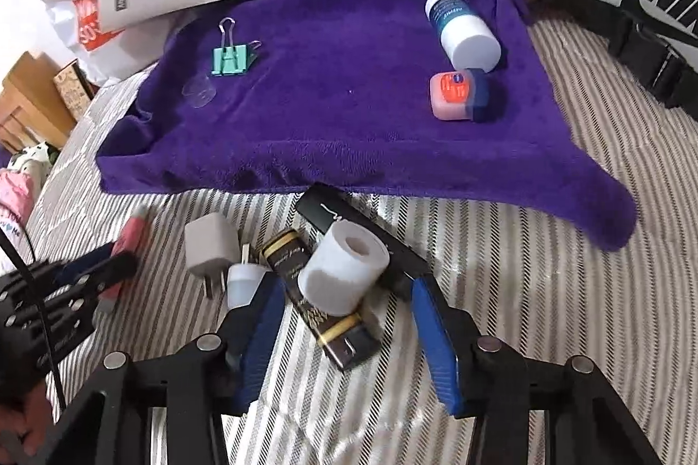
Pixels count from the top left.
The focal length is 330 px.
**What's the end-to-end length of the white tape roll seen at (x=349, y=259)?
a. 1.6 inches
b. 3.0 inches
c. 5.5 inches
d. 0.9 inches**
a

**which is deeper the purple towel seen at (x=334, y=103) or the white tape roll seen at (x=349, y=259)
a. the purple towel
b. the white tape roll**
a

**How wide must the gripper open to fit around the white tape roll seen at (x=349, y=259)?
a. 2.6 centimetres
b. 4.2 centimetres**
a

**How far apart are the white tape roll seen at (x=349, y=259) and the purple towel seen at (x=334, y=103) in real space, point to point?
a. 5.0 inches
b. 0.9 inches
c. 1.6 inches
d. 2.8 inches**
a

